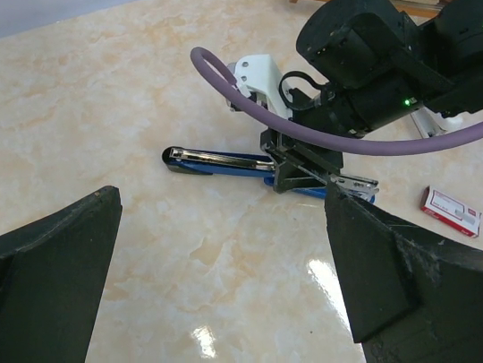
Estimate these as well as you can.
the box at 439,205 depth from viewpoint = 453 millimeters
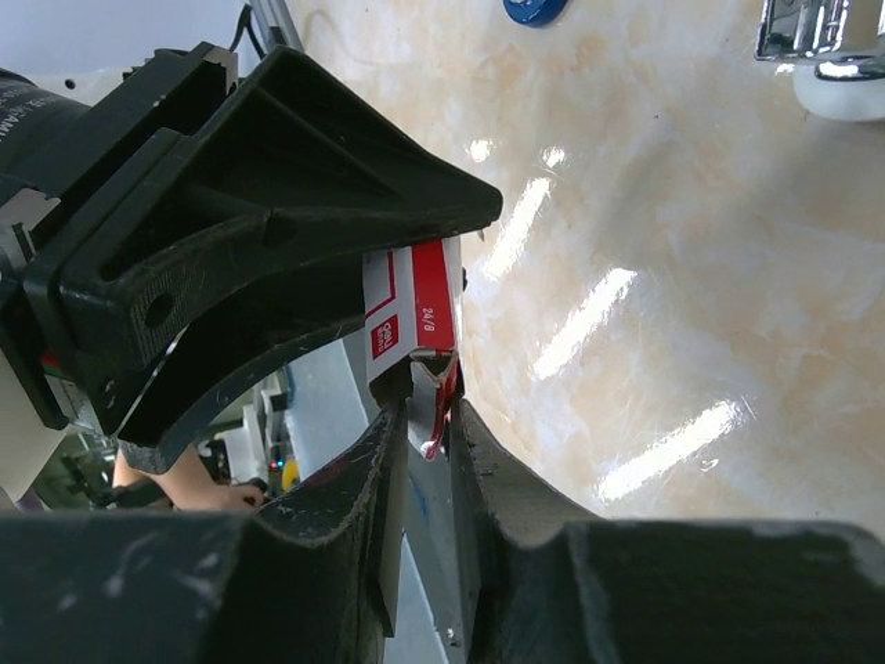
the box at 412,284 depth from viewpoint = 144 millimeters
